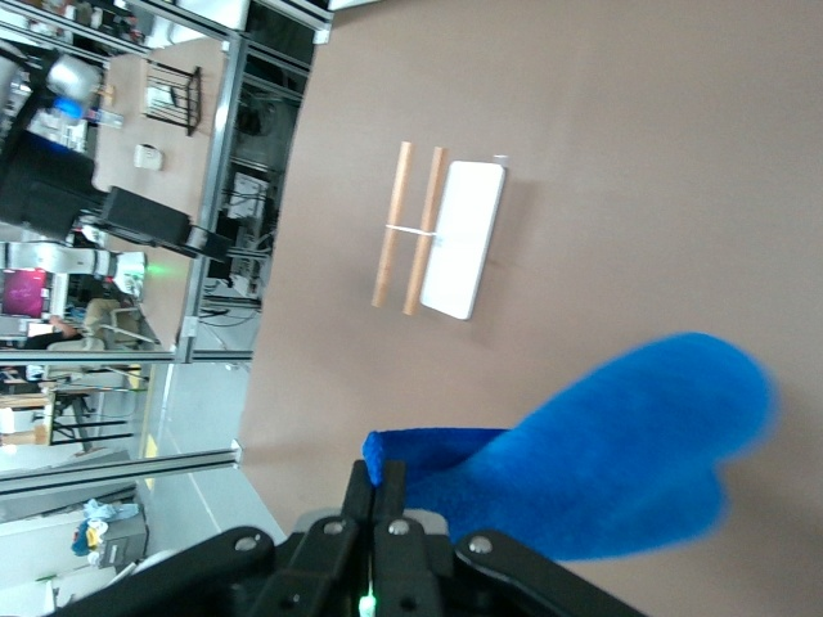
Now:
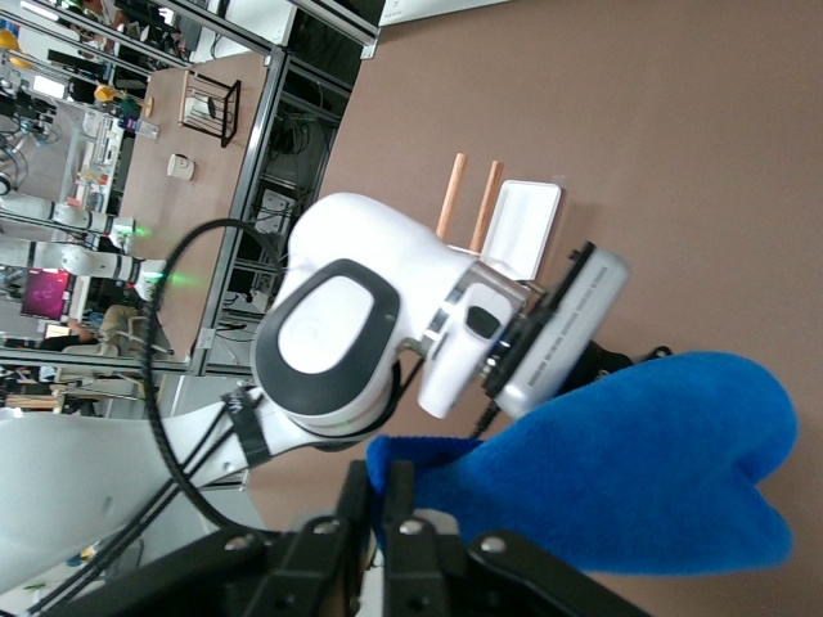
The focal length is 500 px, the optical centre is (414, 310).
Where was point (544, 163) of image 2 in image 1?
[488, 144]
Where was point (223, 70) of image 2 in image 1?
[181, 56]
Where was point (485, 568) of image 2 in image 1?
on the gripper
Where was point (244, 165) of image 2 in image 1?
[212, 153]
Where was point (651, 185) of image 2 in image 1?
[581, 162]
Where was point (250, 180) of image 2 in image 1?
[219, 167]
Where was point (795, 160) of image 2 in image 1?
[697, 136]
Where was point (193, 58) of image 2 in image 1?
[151, 43]
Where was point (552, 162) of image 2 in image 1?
[494, 143]
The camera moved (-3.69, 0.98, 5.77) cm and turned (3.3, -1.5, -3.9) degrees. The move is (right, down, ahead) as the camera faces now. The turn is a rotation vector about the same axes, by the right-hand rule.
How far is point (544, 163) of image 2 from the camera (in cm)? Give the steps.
Match in image 1: (488, 144)
Lens distortion: small
Without the rotation = (488, 144) rotated by (-3.3, 1.5, 3.9) degrees = (510, 180)
Parallax in x = 510 − 544 = -34 px
Pixels from centre = 510 − 414 = 96 px
Depth = (focal length × move right − pixels from centre × move ahead) ÷ parallax = (500 × (-3.69) − 96 × 5.77) ÷ (-34) = (-1845 − 553.92) ÷ (-34) = -2398.92 ÷ (-34) = 70.6 cm
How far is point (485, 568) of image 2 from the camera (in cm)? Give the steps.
Match in image 1: it moves with the camera, so can't triangulate
Depth ≈ 10.4 cm
